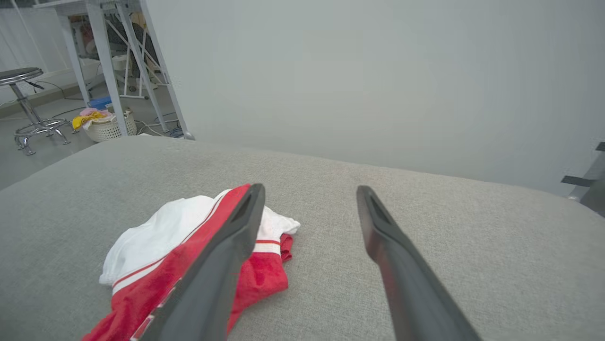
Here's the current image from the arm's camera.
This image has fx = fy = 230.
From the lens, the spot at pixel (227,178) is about 40.3 cm away.
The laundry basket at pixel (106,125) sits 131.5 cm from the camera.
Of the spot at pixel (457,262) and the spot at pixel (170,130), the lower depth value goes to the spot at pixel (457,262).
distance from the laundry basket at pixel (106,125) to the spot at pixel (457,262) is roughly 172.1 cm
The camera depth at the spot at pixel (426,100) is 53.4 cm.
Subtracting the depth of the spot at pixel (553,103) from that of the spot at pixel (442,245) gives -17.2 cm.
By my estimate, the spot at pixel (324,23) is 52.3 cm from the camera.
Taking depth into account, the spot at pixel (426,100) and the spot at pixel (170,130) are 153.4 cm apart.
